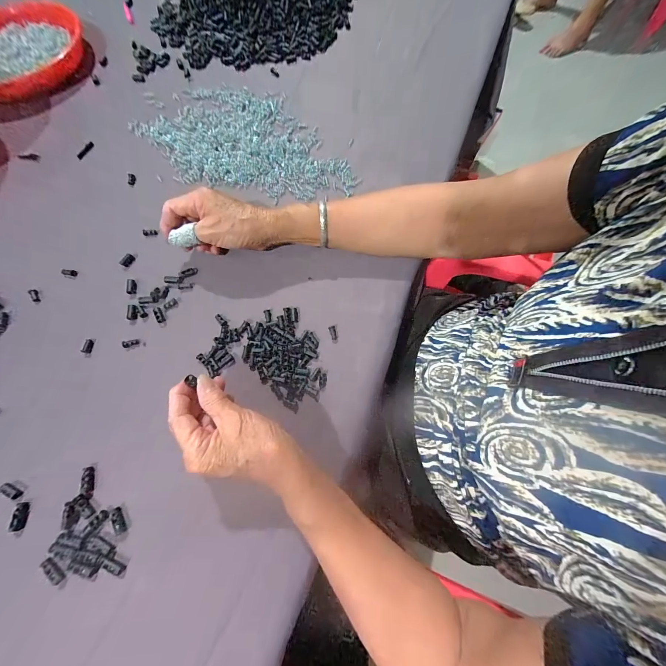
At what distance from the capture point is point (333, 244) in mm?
352

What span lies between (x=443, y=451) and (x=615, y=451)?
152 mm

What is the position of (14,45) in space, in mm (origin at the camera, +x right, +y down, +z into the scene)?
(-571, -517, 504)

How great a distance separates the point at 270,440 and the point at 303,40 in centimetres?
67.7

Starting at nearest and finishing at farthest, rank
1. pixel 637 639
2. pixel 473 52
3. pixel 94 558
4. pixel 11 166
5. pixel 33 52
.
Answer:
pixel 637 639, pixel 94 558, pixel 11 166, pixel 33 52, pixel 473 52

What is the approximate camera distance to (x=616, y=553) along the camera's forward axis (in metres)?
0.15

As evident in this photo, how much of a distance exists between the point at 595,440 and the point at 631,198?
0.17 m

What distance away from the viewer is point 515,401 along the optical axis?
226 mm

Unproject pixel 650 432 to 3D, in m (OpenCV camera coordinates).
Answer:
(0.169, 0.053, 0.149)

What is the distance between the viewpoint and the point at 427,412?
0.32 m

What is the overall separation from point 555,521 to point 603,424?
0.07 m

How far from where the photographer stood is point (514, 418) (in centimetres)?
21.9

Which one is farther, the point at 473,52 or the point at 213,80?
the point at 473,52

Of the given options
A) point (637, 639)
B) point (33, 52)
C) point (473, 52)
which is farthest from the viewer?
point (473, 52)

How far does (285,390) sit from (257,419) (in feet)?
0.22

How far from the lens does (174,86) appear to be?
48.1 centimetres

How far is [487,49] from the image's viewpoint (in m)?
0.74

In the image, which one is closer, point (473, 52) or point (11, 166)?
point (11, 166)

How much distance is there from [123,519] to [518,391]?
387 mm

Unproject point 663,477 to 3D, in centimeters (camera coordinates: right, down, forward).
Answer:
(16.3, 7.1, 13.8)

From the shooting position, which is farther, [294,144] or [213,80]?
[213,80]

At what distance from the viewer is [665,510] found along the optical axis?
13.5 cm

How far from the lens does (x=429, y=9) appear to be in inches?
25.13
